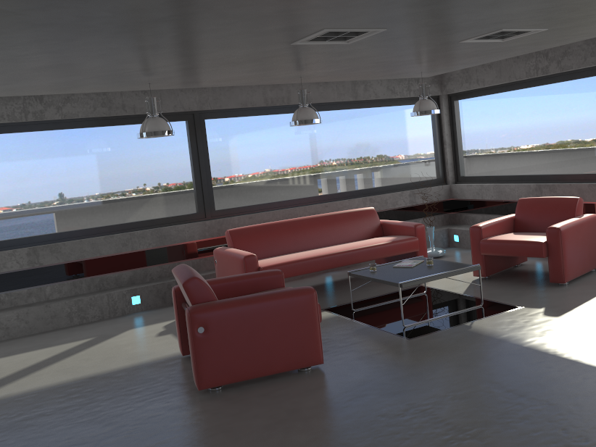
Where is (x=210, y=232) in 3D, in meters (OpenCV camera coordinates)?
(-1.19, 0.12, 8.80)

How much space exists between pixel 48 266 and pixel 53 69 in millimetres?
3327

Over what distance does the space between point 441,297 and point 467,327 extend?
1.22 meters

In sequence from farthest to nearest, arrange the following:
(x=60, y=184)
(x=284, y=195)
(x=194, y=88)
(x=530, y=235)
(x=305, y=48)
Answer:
1. (x=284, y=195)
2. (x=194, y=88)
3. (x=60, y=184)
4. (x=530, y=235)
5. (x=305, y=48)

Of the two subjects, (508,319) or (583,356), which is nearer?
(583,356)

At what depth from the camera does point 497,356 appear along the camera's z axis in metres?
5.07

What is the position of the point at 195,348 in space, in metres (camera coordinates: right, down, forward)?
(-0.77, 0.95, 4.92)

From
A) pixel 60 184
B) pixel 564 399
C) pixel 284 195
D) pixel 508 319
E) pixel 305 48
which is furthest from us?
pixel 284 195

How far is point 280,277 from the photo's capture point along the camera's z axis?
611cm

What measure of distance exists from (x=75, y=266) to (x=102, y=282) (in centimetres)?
39

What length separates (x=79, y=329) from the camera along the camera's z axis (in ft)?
24.6

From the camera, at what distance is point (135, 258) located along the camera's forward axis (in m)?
8.37

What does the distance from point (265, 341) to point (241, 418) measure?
2.47 ft

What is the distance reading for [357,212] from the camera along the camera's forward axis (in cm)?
895

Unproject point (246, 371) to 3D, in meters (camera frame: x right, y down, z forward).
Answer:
(-0.40, 1.14, 5.04)

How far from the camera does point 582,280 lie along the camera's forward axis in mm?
7146

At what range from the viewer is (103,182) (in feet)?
27.2

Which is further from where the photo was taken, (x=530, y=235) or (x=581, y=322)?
(x=530, y=235)

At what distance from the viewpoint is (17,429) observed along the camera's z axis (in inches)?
186

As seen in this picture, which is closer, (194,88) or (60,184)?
(60,184)

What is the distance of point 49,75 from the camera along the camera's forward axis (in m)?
5.60

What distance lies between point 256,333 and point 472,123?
6.55 m

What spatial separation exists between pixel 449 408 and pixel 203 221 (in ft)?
17.3
